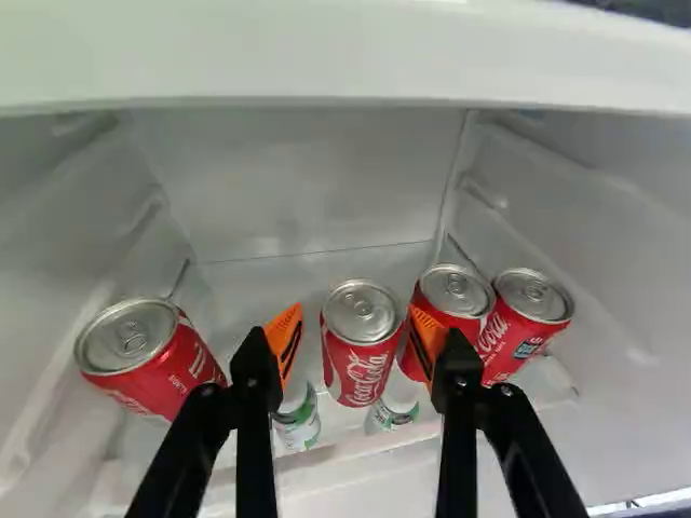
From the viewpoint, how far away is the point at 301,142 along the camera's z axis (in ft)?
0.972

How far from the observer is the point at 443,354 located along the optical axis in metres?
0.128

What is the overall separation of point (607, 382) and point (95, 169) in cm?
44.7

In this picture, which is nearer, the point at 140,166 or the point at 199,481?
the point at 199,481

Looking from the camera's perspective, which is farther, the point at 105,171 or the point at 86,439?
the point at 105,171

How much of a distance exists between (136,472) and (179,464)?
16.4 cm

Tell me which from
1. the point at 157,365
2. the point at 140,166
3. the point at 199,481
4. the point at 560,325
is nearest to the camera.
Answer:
the point at 199,481

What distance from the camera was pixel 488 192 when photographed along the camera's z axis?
0.317 m

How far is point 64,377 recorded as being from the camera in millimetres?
153

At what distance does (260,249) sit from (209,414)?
0.925ft

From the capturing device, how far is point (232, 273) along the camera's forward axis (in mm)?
373

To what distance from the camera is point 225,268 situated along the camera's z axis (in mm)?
368

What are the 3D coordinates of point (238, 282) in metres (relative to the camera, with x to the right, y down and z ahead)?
(-0.173, 0.019, 0.379)

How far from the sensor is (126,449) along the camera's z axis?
19.2cm

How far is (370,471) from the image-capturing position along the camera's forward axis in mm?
323

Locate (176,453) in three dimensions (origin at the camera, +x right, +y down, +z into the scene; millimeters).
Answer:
(-64, 66, 91)

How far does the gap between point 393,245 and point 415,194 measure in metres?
0.084

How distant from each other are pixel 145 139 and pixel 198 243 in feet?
0.418

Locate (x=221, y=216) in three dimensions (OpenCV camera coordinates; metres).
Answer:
(-0.170, -0.067, 0.327)

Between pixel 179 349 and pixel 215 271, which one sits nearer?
pixel 179 349

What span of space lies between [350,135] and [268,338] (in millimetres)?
254

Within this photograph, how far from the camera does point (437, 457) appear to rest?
0.339 metres

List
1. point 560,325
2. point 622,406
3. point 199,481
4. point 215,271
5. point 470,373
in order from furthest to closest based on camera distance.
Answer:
point 215,271 > point 622,406 > point 560,325 > point 470,373 > point 199,481
